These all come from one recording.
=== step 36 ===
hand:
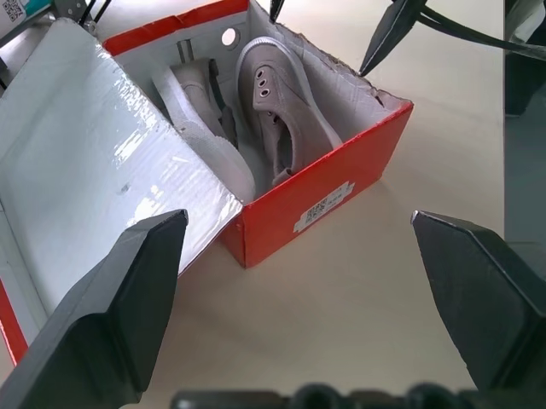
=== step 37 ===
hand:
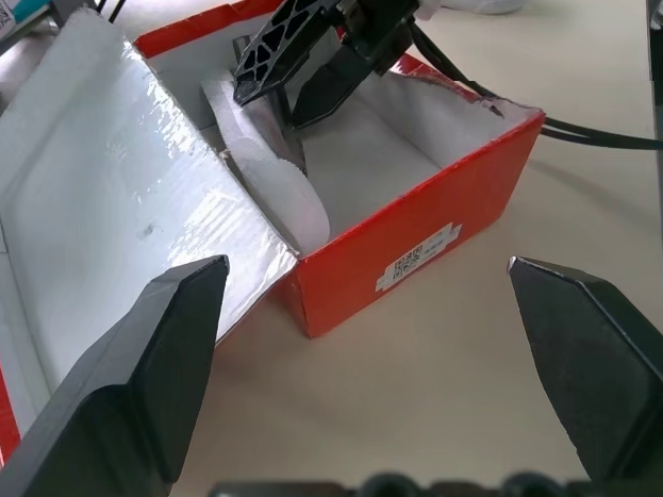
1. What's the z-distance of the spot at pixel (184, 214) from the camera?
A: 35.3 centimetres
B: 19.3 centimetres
B
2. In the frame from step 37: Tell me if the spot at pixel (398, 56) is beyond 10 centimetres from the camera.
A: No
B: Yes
B
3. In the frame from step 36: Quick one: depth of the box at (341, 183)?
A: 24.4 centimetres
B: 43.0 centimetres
A
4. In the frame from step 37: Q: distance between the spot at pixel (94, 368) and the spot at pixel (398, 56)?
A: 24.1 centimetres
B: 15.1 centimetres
A
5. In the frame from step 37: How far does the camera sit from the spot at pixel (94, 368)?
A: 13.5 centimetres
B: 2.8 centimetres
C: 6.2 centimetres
C
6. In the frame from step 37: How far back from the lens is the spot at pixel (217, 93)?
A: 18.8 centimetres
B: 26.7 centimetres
B
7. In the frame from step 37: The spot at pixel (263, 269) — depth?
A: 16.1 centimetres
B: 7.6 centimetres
A
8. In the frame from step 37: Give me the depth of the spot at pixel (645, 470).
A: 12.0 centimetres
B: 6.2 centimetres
B
